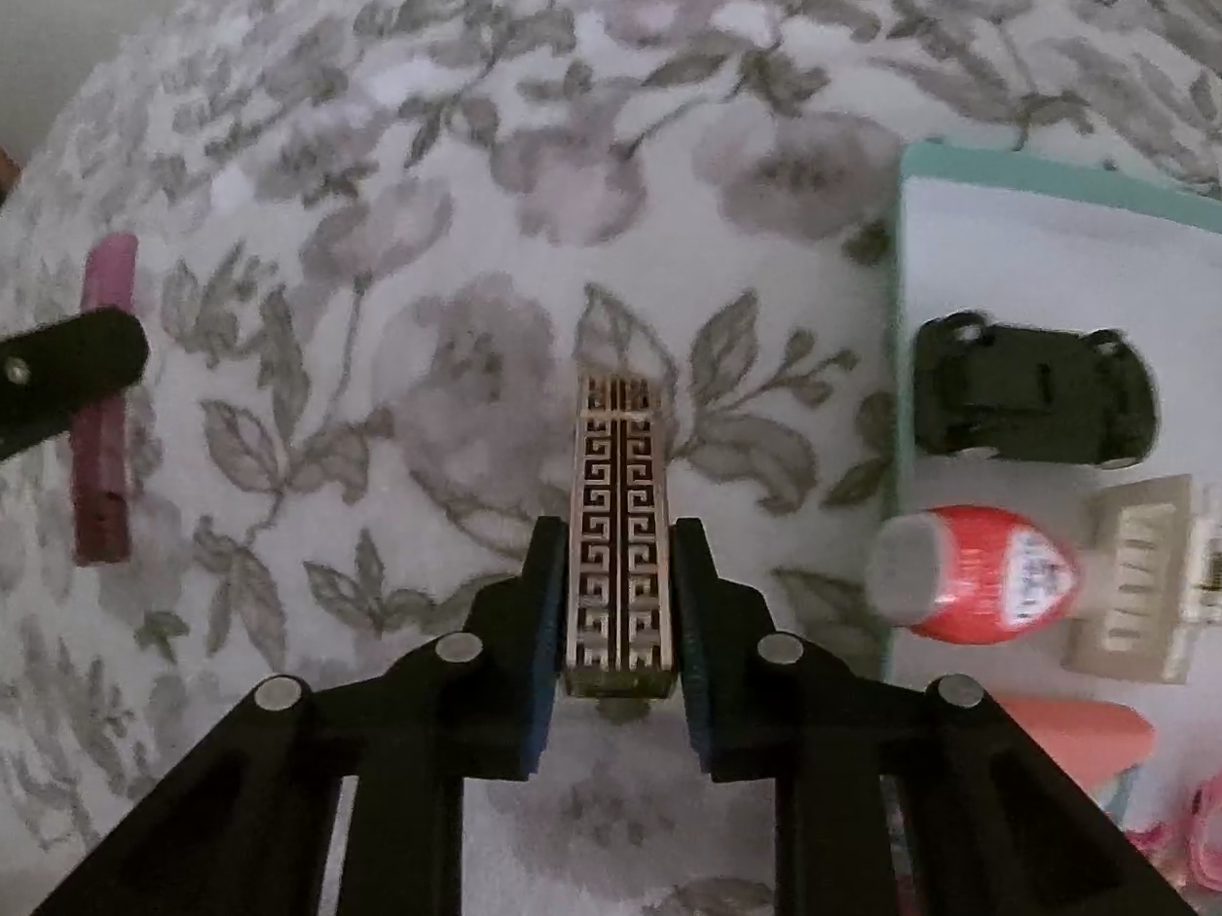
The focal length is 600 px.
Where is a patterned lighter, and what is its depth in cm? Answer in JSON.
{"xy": [620, 529], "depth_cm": 10.9}
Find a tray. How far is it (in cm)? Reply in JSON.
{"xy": [971, 237], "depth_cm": 15.8}
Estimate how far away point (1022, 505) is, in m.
0.13
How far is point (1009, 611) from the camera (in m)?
0.09
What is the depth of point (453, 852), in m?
0.05
